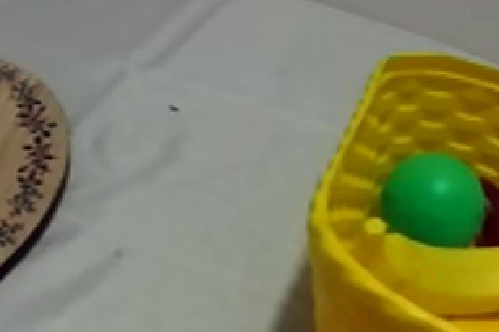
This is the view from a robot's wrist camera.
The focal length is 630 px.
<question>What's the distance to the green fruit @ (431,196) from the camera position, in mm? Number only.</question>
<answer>363</answer>
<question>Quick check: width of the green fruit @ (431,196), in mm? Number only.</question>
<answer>64</answer>
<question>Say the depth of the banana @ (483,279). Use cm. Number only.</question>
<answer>34.7</answer>
